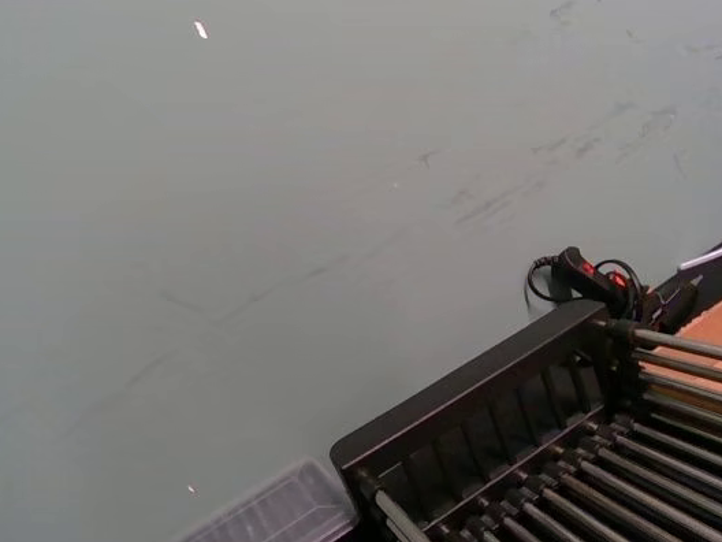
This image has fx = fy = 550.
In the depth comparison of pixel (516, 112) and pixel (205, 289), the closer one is pixel (205, 289).
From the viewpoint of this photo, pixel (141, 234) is 14.7 inches away.
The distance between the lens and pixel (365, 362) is 18.1 inches.
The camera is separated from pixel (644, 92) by 20.2 inches.
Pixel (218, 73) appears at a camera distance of 14.2 inches.
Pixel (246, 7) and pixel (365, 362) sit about 11.1 inches from each other.
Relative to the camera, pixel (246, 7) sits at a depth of 13.9 inches.
